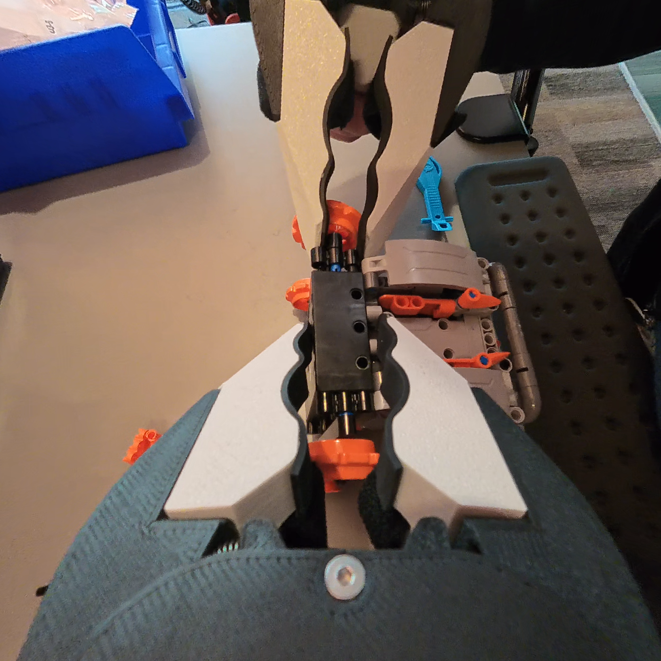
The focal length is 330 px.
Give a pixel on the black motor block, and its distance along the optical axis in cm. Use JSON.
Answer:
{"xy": [338, 324], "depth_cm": 14.1}

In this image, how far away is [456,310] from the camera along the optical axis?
16.2 cm

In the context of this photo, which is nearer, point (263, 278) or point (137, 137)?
point (263, 278)

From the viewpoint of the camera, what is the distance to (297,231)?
0.179 m

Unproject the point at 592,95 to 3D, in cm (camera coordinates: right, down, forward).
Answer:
(141.2, -125.0, 175.2)

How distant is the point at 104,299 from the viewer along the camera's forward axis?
0.947 ft

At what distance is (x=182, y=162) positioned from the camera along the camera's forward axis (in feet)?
1.122

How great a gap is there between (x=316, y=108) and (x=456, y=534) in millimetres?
156

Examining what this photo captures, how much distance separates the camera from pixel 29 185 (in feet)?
1.123

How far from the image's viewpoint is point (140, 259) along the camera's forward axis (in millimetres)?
302

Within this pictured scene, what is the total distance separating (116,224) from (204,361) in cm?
16.5

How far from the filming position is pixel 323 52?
13.6 centimetres

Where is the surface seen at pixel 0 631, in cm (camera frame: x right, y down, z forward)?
(-20.4, 18.8, 20.3)

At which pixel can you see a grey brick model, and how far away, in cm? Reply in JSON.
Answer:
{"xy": [434, 299], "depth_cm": 15.8}

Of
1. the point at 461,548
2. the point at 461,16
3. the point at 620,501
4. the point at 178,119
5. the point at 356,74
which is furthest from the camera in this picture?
the point at 178,119

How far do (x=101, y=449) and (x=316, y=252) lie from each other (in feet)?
0.718

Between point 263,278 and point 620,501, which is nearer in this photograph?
point 620,501

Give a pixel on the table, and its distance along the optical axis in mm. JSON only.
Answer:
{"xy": [85, 299], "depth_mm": 290}

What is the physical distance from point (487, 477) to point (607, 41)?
0.311 metres

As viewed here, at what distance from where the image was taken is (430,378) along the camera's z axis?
93 mm
